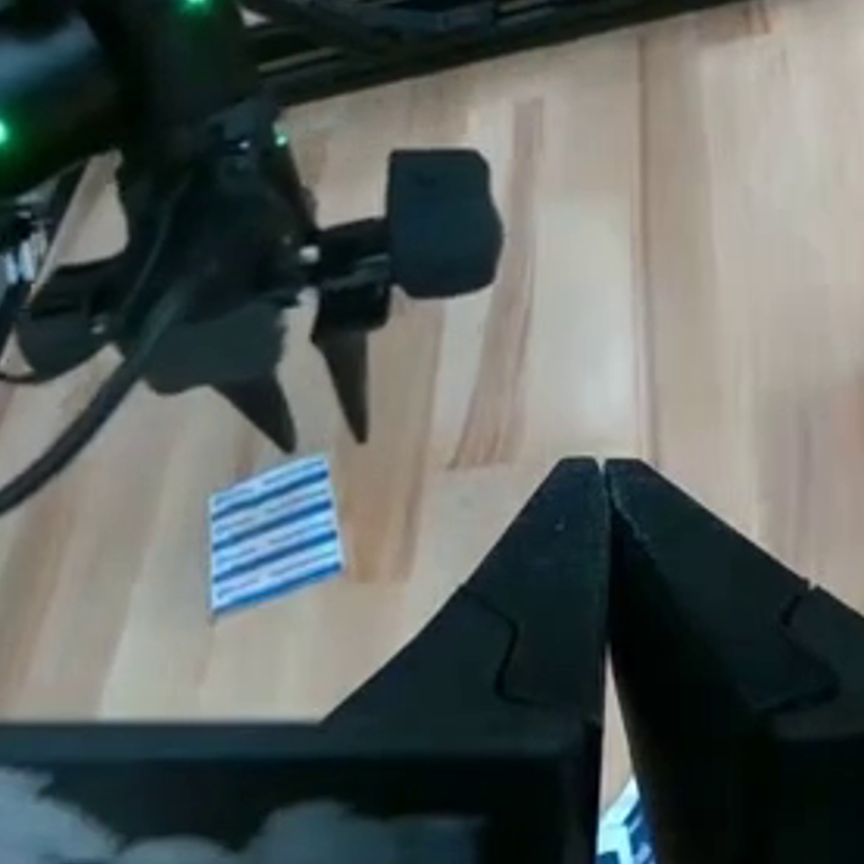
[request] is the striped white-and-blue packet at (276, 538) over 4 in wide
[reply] no
